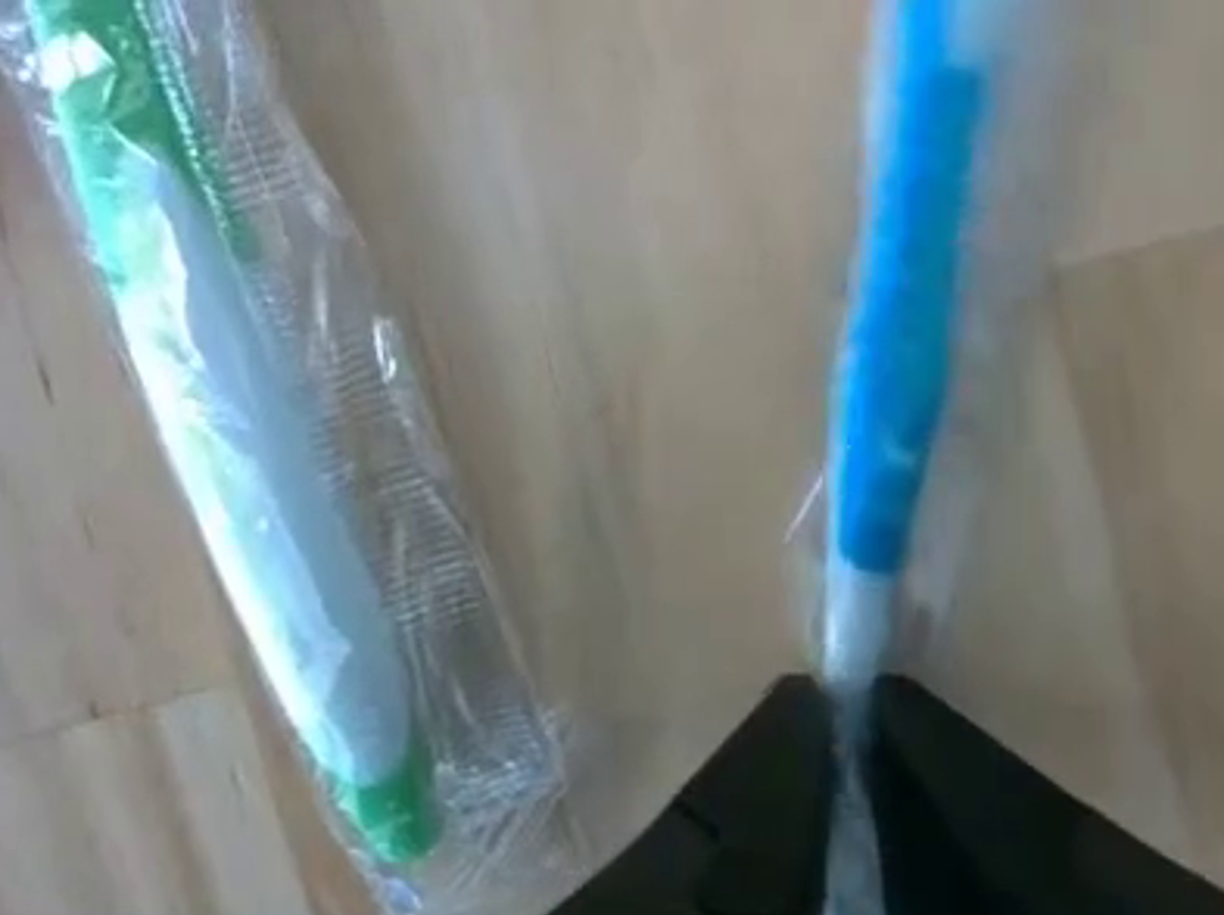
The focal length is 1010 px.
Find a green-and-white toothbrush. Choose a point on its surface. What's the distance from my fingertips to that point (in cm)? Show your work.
Where the fingertips would meet: at (847, 742), depth ≈ 11.0 cm
Green-and-white toothbrush: at (250, 465), depth ≈ 9.1 cm
Ahead = object depth − fingertip depth = 9.1 − 11.0 = -1.9 cm
Right of the fingertips ≈ -5.6 cm
Down from the fingertips ≈ -2.8 cm
Distance = √(ahead² + right² + down²) = √((-1.9)² + (-5.6)² + (-2.8)²) = 6.5 cm
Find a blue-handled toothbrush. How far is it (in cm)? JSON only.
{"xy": [910, 309], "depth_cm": 9.9}
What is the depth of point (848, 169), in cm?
9.7
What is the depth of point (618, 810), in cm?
9.8
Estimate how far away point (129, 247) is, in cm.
8.7
